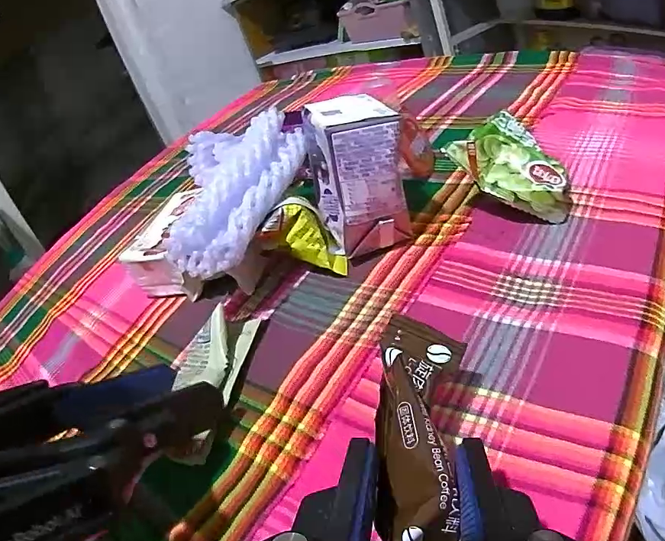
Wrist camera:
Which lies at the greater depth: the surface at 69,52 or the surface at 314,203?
The surface at 69,52
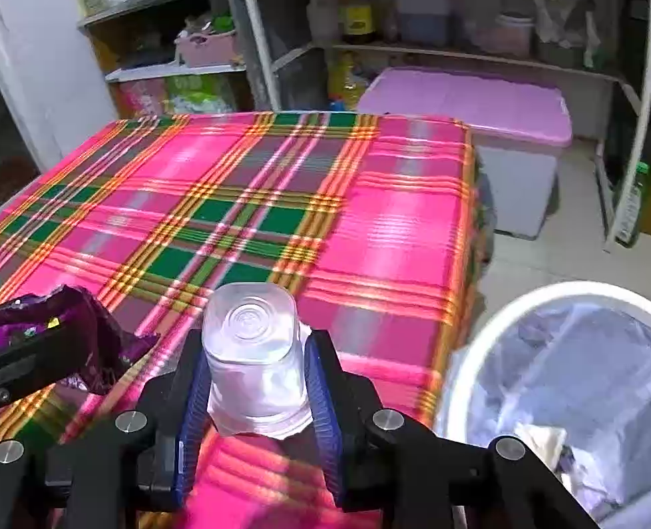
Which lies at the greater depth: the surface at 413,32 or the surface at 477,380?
The surface at 413,32
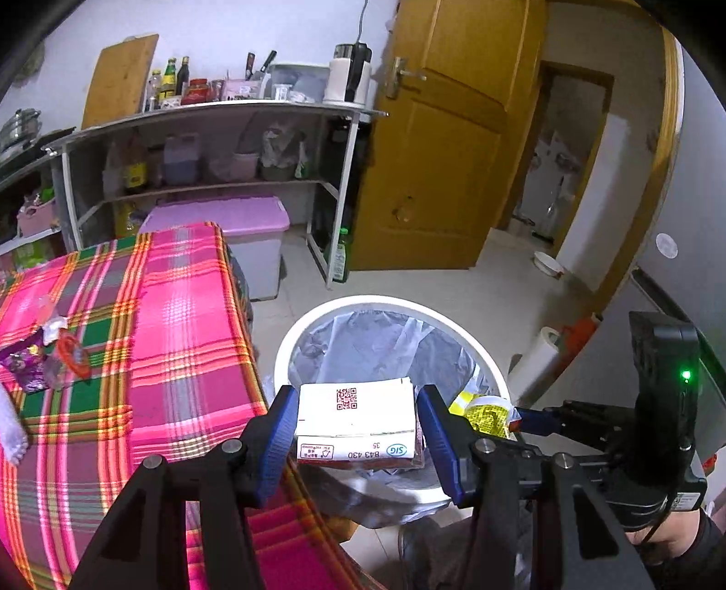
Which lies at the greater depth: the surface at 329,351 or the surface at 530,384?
The surface at 530,384
